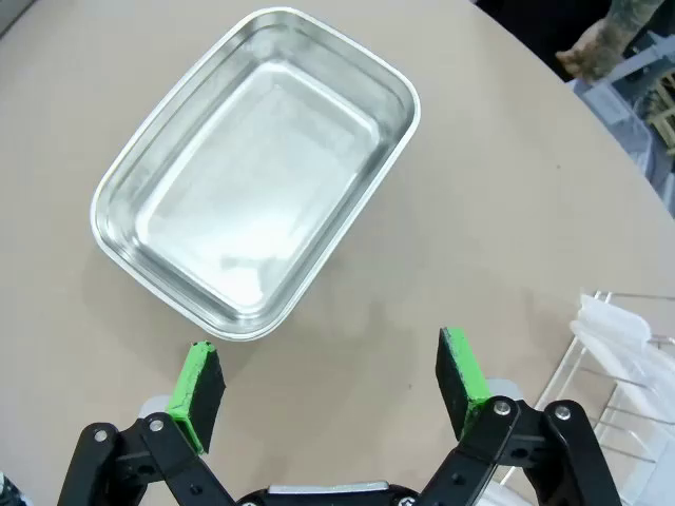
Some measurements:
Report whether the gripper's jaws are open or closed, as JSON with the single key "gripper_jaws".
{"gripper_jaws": "open"}

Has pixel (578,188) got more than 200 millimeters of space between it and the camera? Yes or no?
Yes.

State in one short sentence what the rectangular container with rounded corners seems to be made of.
It seems to be made of shiny metal, such as stainless steel.

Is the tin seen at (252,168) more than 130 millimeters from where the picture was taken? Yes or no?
Yes.

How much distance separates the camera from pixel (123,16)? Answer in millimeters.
Maybe 244 millimeters.

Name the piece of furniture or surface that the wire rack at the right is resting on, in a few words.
The beige tabletop

